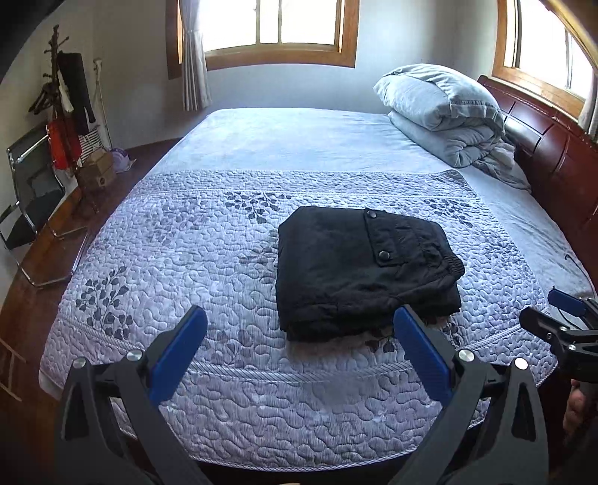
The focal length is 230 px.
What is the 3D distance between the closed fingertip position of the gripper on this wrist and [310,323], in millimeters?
177

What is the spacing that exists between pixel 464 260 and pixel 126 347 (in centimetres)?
74.2

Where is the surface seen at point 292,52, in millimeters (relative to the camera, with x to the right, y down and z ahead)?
(-75, -1671, 1470)

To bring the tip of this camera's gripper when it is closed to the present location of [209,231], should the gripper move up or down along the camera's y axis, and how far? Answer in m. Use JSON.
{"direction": "up", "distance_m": 0.066}

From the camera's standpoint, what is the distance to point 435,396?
6.6 centimetres

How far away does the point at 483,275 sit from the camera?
0.419 metres

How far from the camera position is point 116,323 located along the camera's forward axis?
1.020 ft

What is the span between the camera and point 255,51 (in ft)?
4.714

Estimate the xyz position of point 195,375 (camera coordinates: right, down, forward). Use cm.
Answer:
(-16.1, 20.0, 28.2)

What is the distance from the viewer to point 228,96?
5.545 ft

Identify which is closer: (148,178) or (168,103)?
(148,178)

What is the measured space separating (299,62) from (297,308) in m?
2.086

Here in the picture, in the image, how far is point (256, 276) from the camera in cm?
42.1

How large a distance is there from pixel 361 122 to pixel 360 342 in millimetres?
1278

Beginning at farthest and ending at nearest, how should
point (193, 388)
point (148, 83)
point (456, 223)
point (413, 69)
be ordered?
point (148, 83)
point (413, 69)
point (456, 223)
point (193, 388)

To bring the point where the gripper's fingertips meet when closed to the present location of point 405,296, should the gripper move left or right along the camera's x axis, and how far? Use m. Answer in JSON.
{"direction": "right", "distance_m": 0.156}

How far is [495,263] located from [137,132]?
2957 mm

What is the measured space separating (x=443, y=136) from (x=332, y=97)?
4.165 ft

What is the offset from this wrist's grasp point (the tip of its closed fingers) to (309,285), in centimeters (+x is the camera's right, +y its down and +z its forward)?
(1.3, 2.2, 18.4)

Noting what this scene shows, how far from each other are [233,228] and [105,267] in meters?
0.350

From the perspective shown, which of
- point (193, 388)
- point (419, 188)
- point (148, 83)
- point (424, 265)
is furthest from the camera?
point (148, 83)

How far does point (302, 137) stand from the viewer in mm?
1001

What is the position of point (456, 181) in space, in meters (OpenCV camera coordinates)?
(0.613, -0.249, 0.730)

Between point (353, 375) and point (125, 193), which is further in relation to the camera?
point (125, 193)

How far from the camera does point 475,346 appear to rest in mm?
314

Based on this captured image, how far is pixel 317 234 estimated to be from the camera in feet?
1.252

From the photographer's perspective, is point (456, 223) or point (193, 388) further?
point (456, 223)
